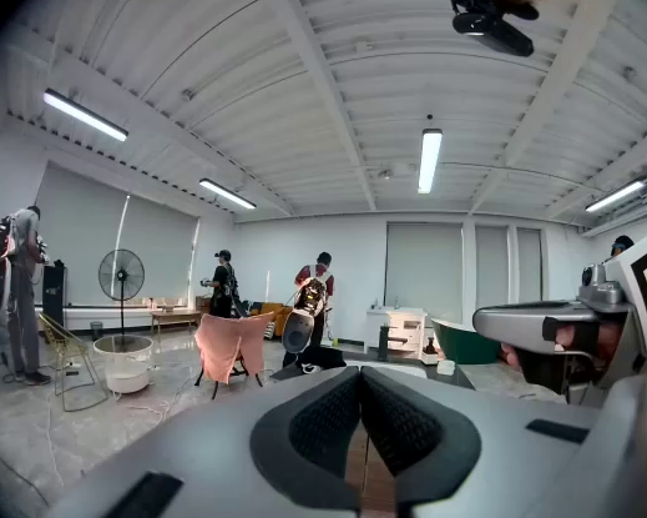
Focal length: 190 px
camera to pixel x=450, y=202 distance pls
No need to be exact.
Answer:
approx. 297 cm
Which is farther out, pixel x=333, y=199 or the pink-draped chair?
Answer:
pixel x=333, y=199
Which has more distance from the camera: pixel x=439, y=265 or pixel x=293, y=266?
Answer:
pixel x=293, y=266
